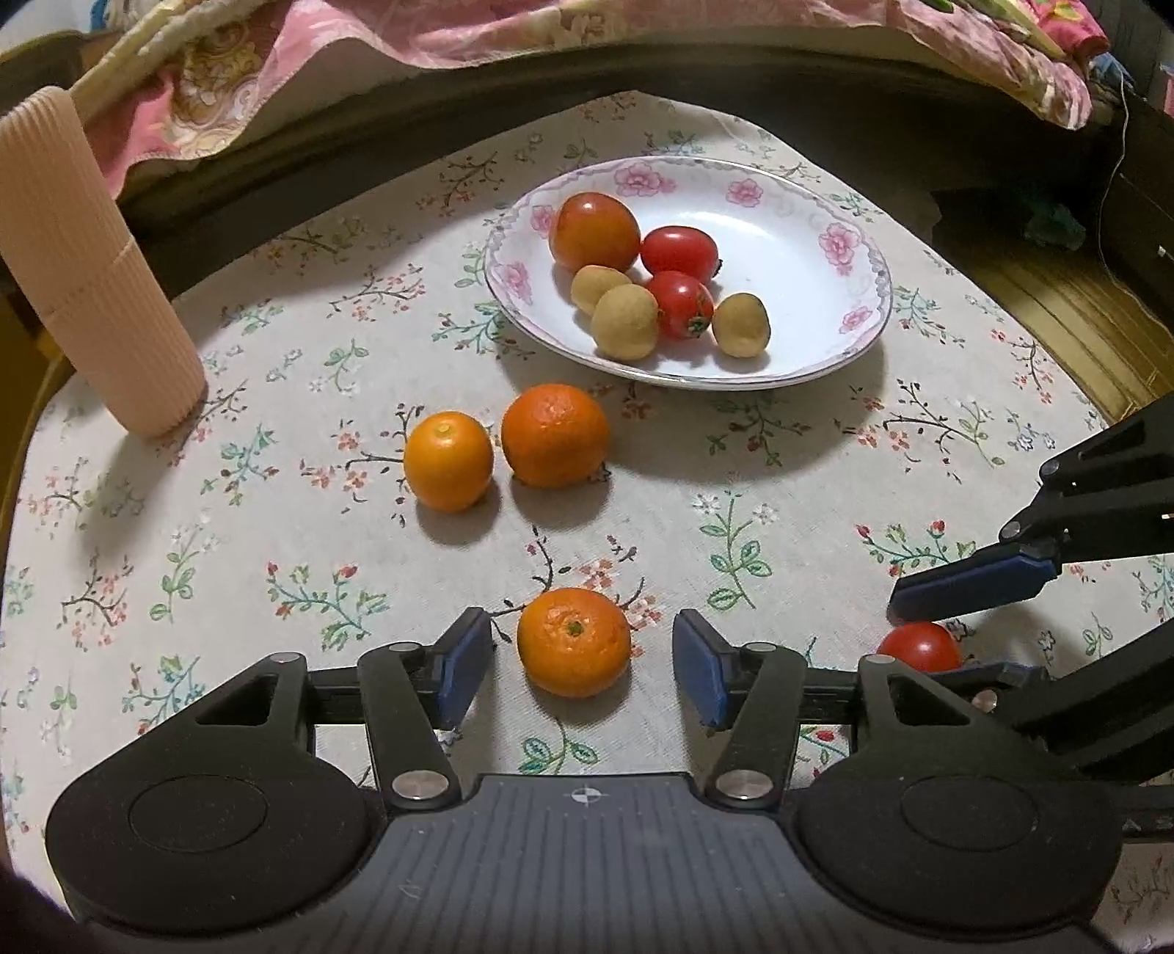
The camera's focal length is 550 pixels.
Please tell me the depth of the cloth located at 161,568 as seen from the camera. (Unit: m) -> Roughly 0.181 m
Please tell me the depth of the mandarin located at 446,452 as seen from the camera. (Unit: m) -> Roughly 0.172 m
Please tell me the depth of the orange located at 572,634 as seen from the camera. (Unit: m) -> Roughly 0.144 m
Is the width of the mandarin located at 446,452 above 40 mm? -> No
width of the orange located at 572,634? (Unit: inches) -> Roughly 1.2 in
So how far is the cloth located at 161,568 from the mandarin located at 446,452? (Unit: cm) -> Roughly 14.3 cm
